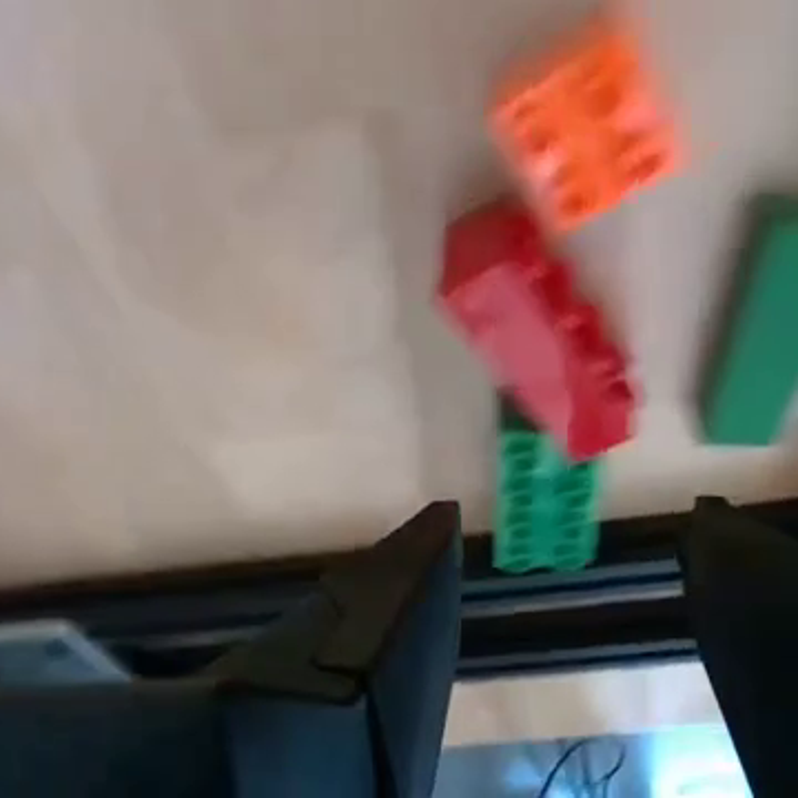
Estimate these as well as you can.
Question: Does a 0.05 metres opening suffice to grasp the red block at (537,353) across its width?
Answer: yes

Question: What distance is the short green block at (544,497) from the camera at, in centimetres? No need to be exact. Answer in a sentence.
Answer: In this image, the depth of the short green block at (544,497) is roughly 22 centimetres.

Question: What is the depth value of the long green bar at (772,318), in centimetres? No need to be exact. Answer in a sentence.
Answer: The depth of the long green bar at (772,318) is 18 centimetres.

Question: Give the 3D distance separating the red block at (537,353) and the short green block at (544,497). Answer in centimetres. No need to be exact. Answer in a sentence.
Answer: Taking depth into account, the red block at (537,353) and the short green block at (544,497) are 7 centimetres apart.

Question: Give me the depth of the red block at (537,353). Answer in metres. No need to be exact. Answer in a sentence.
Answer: The distance between the lens and the red block at (537,353) is 0.17 metres.

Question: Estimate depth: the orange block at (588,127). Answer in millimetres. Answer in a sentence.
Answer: The estimated depth of the orange block at (588,127) from the camera is 144 millimetres.

